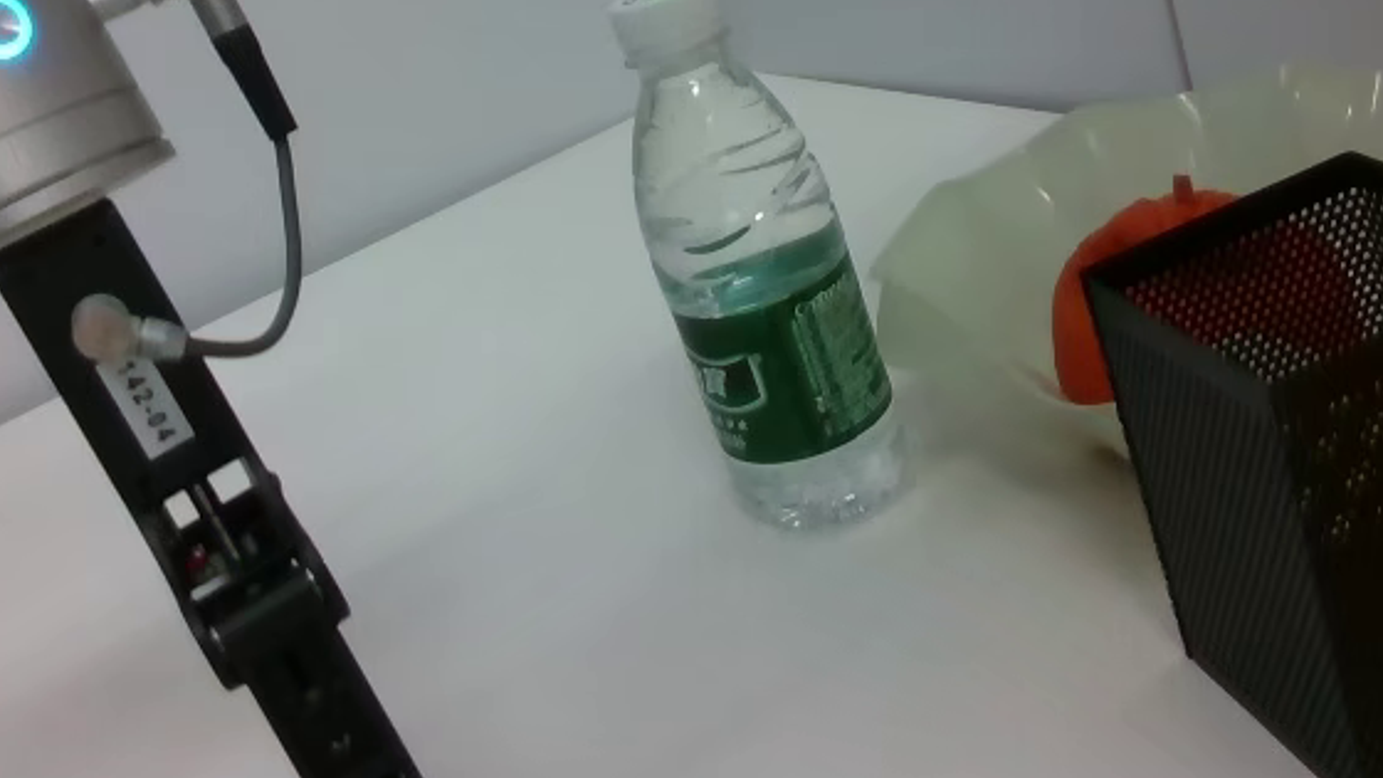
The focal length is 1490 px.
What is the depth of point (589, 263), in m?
0.77
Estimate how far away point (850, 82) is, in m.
0.91
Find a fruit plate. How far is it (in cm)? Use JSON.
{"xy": [998, 235], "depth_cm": 54.1}
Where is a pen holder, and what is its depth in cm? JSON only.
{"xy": [1295, 458], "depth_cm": 27.7}
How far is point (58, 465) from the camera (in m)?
0.76
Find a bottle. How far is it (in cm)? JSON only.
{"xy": [761, 285], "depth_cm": 44.2}
